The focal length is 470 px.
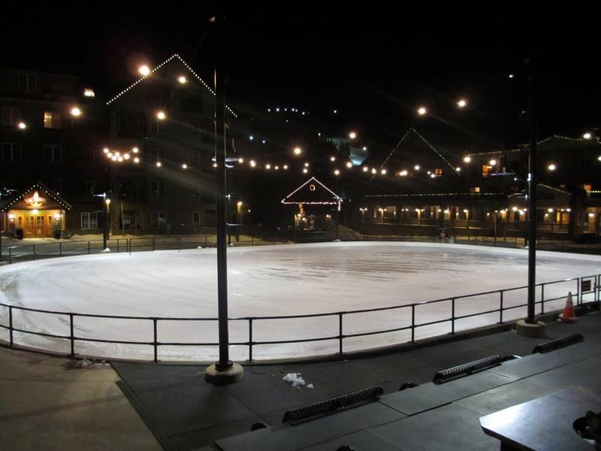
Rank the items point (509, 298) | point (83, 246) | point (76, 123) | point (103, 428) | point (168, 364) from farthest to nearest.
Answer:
point (76, 123) → point (83, 246) → point (509, 298) → point (168, 364) → point (103, 428)

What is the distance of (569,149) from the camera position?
3991 centimetres

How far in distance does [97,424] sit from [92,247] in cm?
2845

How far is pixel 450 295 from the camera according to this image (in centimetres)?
1566

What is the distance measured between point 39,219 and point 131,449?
39.0 metres

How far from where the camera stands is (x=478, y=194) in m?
46.2

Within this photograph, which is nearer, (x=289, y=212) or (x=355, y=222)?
(x=289, y=212)

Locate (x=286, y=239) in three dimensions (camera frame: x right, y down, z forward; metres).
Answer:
(-1.18, 1.18, 40.09)

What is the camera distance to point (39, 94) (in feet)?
127

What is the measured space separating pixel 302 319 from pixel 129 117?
34.4 metres

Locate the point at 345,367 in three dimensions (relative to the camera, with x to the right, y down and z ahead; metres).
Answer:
(0.74, 2.31, 7.72)

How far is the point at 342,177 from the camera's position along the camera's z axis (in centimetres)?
5578

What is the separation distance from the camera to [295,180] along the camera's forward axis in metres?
46.1

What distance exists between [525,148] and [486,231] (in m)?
8.02

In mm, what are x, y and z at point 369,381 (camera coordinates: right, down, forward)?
(1042, 2337, 7086)

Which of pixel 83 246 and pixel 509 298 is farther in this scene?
pixel 83 246

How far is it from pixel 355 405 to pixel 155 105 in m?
39.8

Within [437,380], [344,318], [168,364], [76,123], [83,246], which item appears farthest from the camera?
[76,123]

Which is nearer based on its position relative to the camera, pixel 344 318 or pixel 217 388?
pixel 217 388

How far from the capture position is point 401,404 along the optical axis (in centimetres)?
571

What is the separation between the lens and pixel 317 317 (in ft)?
40.6

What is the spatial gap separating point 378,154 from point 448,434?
60.2 metres

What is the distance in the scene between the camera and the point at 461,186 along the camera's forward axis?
50438 millimetres
